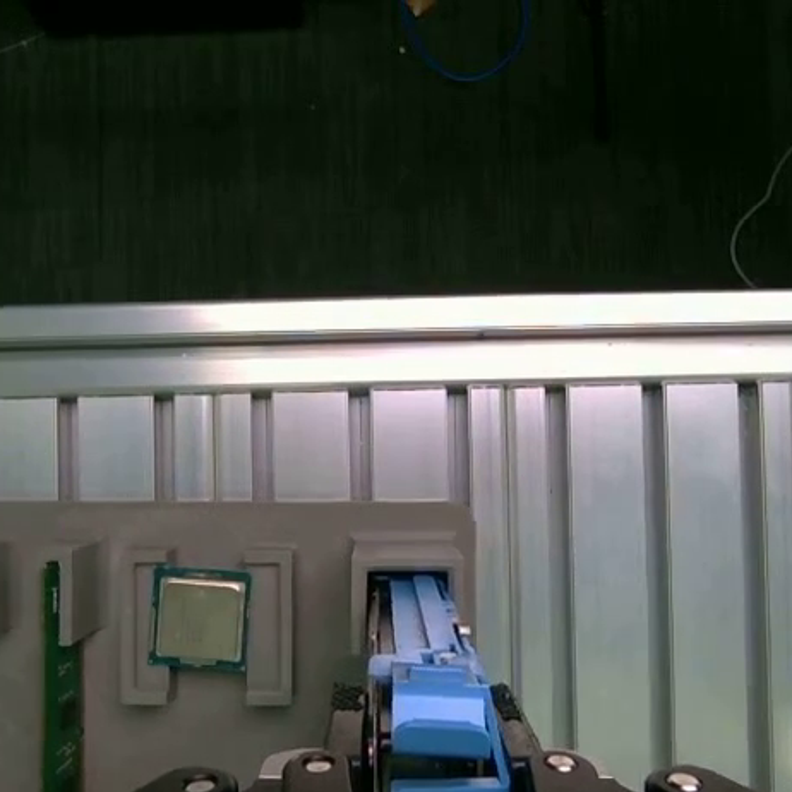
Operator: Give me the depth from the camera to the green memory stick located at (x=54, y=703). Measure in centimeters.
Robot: 24.3
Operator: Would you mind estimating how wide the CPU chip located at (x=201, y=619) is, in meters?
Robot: 0.036
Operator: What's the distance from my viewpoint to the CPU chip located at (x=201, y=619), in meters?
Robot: 0.251
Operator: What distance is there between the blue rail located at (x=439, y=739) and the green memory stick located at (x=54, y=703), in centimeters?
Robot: 18.8
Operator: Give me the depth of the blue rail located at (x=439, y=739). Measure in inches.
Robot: 4.6
